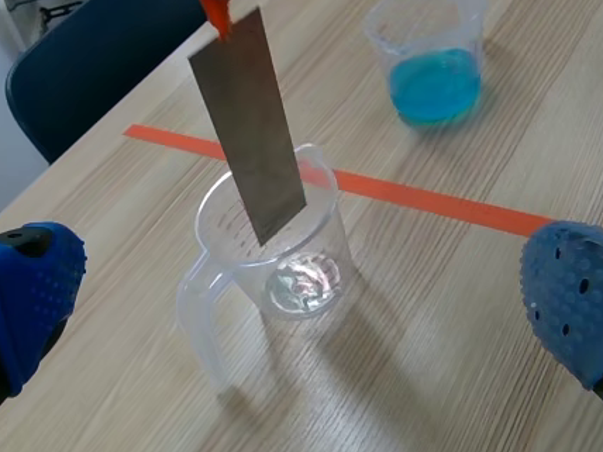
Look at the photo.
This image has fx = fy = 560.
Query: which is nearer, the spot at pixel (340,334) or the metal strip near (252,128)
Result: metal strip near (252,128)
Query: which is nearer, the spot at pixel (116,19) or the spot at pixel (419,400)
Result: spot at pixel (419,400)
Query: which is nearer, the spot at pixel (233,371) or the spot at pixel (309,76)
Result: spot at pixel (233,371)
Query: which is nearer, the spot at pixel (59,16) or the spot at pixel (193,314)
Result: spot at pixel (193,314)
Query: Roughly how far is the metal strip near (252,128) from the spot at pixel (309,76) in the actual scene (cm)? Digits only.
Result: 32.1
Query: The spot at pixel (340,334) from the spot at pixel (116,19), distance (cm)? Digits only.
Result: 61.2
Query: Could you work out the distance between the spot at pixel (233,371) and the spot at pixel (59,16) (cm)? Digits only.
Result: 258.5
